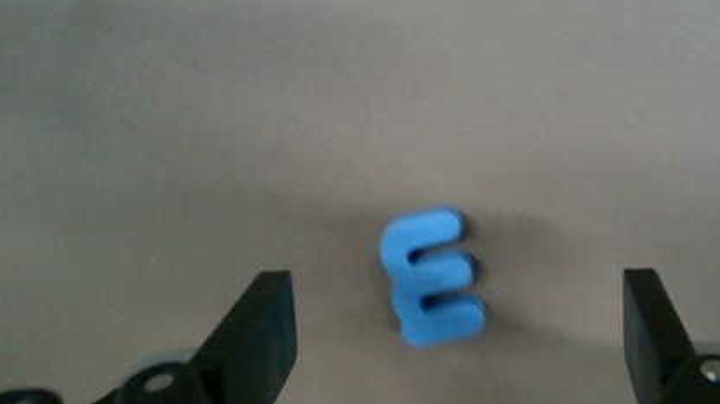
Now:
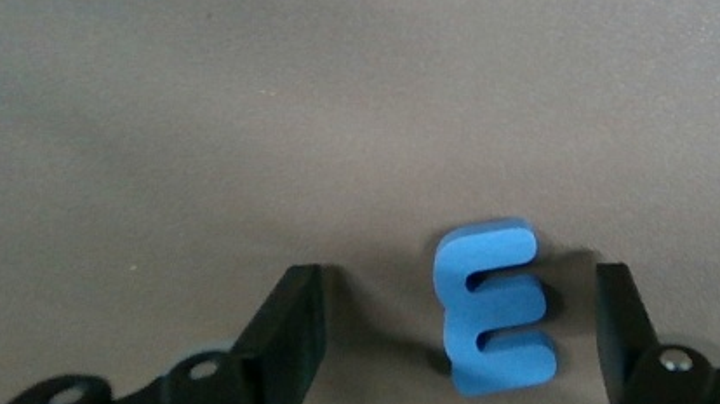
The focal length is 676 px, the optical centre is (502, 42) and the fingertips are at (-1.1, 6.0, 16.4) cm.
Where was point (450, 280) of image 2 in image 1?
[394, 255]
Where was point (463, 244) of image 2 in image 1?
[403, 227]
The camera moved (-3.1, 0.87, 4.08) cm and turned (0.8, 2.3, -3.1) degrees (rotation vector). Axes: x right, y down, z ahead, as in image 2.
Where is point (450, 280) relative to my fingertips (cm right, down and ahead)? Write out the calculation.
In image 1: (394, 255)
Lens distortion: small
Corrected for the turn = (394, 255) rotated by (-0.8, -2.3, 3.1) degrees = (354, 260)
Shift in x = 354 - 450 = -96 px
Pixels from centre = 354 - 502 = -148 px
Depth = (focal length · move right - pixels from centre · move ahead) / shift = (676 · (-3.1) - (-148) · 4.08) / (-96) = (-2095.6 - (-603.84)) / (-96) = -1491.76 / (-96) = 15.5 cm
Right of the camera = (x - centre x) · depth / focal length = (450 - 502) · 15.5 / 676 = -1.2 cm
Down from the camera = (y - centre y) · depth / focal length = (280 - 42) · 15.5 / 676 = 5.5 cm
Offset = (right, down, depth) - fingertips = (-1.2, 5.5, 15.5) - (-1.1, 6.0, 16.4) = (-0.1, -0.5, -0.9) cm
Between the fingers? yes
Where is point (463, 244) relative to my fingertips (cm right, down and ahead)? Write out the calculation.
In image 1: (403, 227)
Lens distortion: small
Corrected for the turn = (403, 227) rotated by (-0.8, -2.3, 3.1) degrees = (364, 232)
Shift in x = 364 - 463 = -99 px
Pixels from centre = 364 - 502 = -138 px
Depth = (focal length · move right - pixels from centre · move ahead) / shift = (676 · (-3.1) - (-138) · 4.08) / (-99) = (-2095.6 - (-563.04)) / (-99) = -1532.56 / (-99) = 15.5 cm
Right of the camera = (x - centre x) · depth / focal length = (463 - 502) · 15.5 / 676 = -0.9 cm
Down from the camera = (y - centre y) · depth / focal length = (244 - 42) · 15.5 / 676 = 4.6 cm
Offset = (right, down, depth) - fingertips = (-0.9, 4.6, 15.5) - (-1.1, 6.0, 16.4) = (0.2, -1.4, -0.9) cm
Between the fingers? maybe
